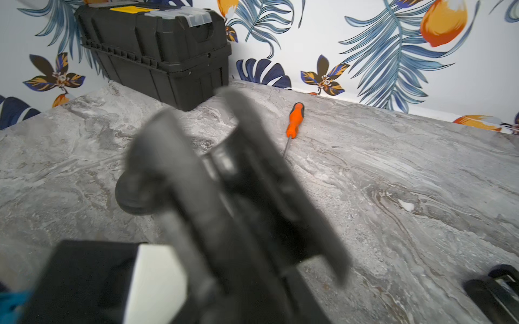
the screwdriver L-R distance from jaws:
Right by 10 cm
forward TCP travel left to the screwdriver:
35 cm
